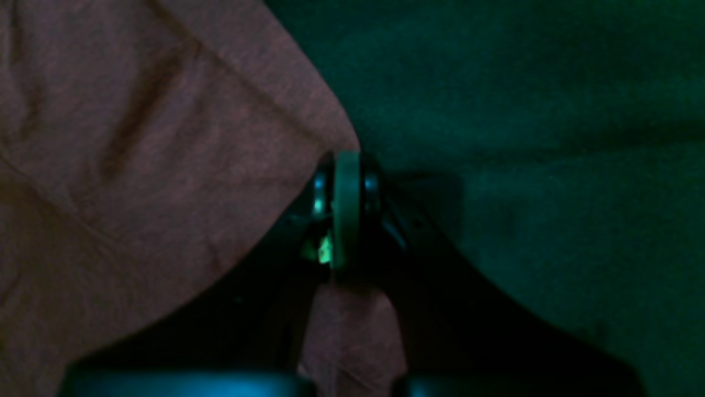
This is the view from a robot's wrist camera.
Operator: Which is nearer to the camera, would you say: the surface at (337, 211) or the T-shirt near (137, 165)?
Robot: surface at (337, 211)
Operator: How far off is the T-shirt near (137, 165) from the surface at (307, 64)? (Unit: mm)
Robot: 80
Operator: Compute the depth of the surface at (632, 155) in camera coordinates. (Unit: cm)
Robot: 11.6
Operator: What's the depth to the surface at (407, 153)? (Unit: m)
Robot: 0.119
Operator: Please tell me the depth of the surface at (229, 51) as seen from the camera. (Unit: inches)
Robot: 4.4
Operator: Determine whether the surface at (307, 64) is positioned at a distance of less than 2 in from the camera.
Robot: no
